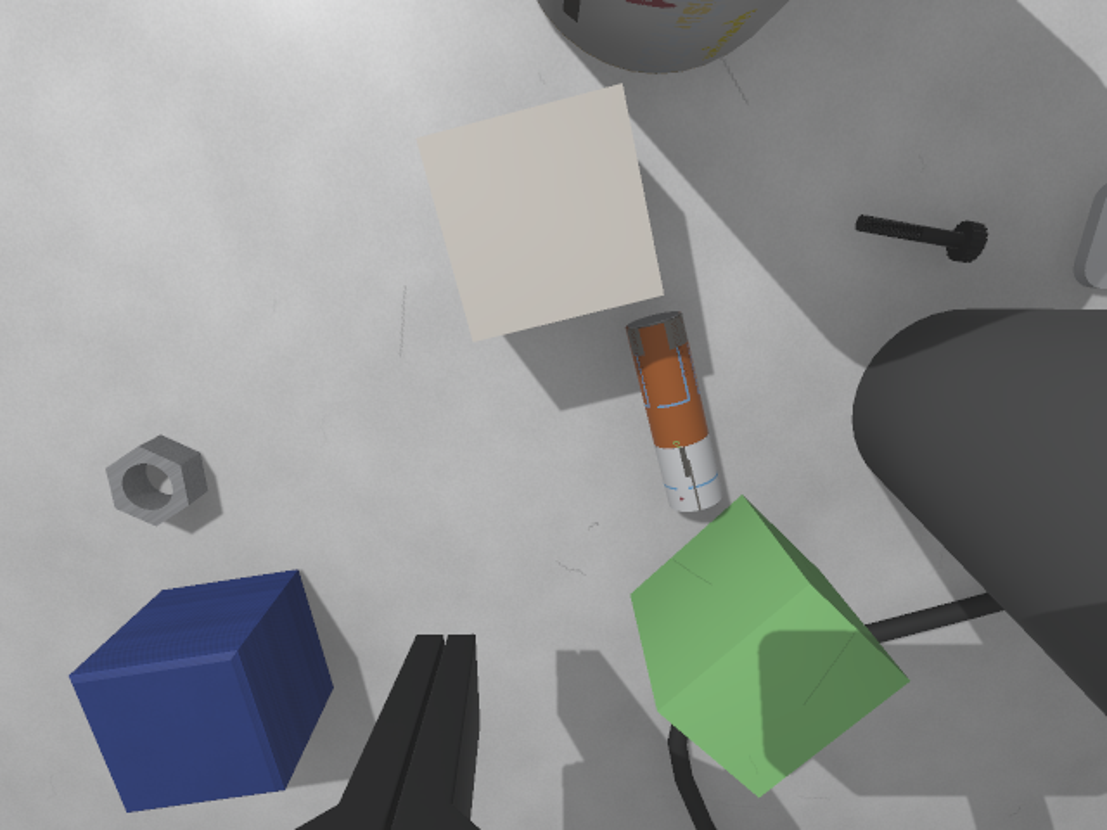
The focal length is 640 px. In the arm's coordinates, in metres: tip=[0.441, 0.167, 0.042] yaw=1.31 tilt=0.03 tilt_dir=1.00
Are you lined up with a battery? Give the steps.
Battery: pixel (675, 410)
Going straight down, the gripper lands at: (479, 542)
Offset right in the image ≈ 0.051 m
Offset up in the image ≈ 0.042 m
Image right, in the arm's axes = (cos(yaw), sin(yaw)) = (cos(1.31), sin(1.31)) = (0.258, 0.966)
Image up, in the arm's axes = (-sin(yaw), cos(yaw)) = (-0.966, 0.258)
Move = offset right · image right + offset up · image up = 0.051 · (0.258, 0.966) + 0.042 · (-0.966, 0.258) = (-0.027, 0.060) m
New position = tip + move = (0.441, 0.167) + (-0.027, 0.060) = (0.414, 0.227) m
Distance to move = √((-0.027)² + 0.060²) = 0.066 m
Lined up (within 0.02 m)? 0.066 ≥ 0.02, so no
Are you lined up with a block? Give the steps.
Block: pixel (208, 692)
Going straight down, the gripper lands at: (479, 542)
Offset right in the image ≈ -0.059 m
Offset up in the image ≈ -0.017 m
Image right, in the arm's axes = (cos(yaw), sin(yaw)) = (cos(1.31), sin(1.31)) = (0.258, 0.966)
Image up, in the arm's axes = (-sin(yaw), cos(yaw)) = (-0.966, 0.258)
Move = offset right · image right + offset up · image up = -0.059 · (0.258, 0.966) + (-0.017) · (-0.966, 0.258) = (0.001, -0.061) m
New position = tip + move = (0.441, 0.167) + (0.001, -0.061) = (0.442, 0.106) m
Distance to move = √(0.001² + (-0.061)²) = 0.061 m
Lined up (within 0.02 m)? 0.061 ≥ 0.02, so no
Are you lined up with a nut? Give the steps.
Nut: pixel (139, 488)
Going straight down, the gripper lands at: (479, 542)
Offset right in the image ≈ -0.089 m
Offset up in the image ≈ 0.021 m
Image right, in the arm's axes = (cos(yaw), sin(yaw)) = (cos(1.31), sin(1.31)) = (0.258, 0.966)
Image up, in the arm's axes = (-sin(yaw), cos(yaw)) = (-0.966, 0.258)
Move = offset right · image right + offset up · image up = -0.089 · (0.258, 0.966) + 0.021 · (-0.966, 0.258) = (-0.043, -0.081) m
New position = tip + move = (0.441, 0.167) + (-0.043, -0.081) = (0.398, 0.086) m
Distance to move = √((-0.043)² + (-0.081)²) = 0.092 m
Lined up (within 0.02 m)? 0.092 ≥ 0.02, so no
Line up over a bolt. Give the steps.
Bolt: pixel (953, 239)
Going straight down, the gripper lands at: (479, 542)
Offset right in the image ≈ 0.118 m
Offset up in the image ≈ 0.080 m
Image right, in the arm's axes = (cos(yaw), sin(yaw)) = (cos(1.31), sin(1.31)) = (0.258, 0.966)
Image up, in the arm's axes = (-sin(yaw), cos(yaw)) = (-0.966, 0.258)
Move = offset right · image right + offset up · image up = 0.118 · (0.258, 0.966) + 0.080 · (-0.966, 0.258) = (-0.047, 0.135) m
New position = tip + move = (0.441, 0.167) + (-0.047, 0.135) = (0.394, 0.302) m
Distance to move = √((-0.047)² + 0.135²) = 0.143 m
Lined up before moving (within 0.02 m)? 0.143 ≥ 0.02, so no
